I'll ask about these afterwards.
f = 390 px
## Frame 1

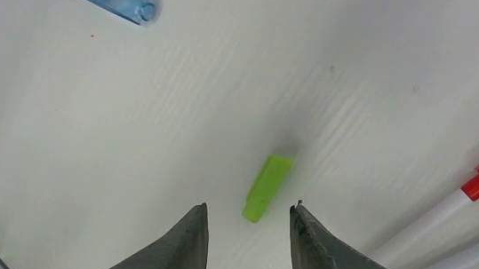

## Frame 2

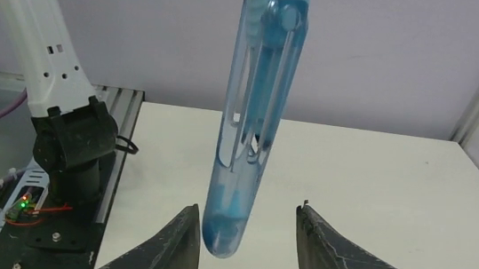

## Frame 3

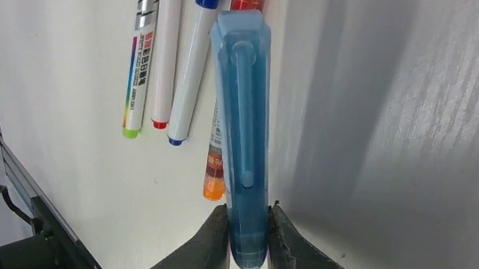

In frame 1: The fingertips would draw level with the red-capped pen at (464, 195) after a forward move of 21 mm.
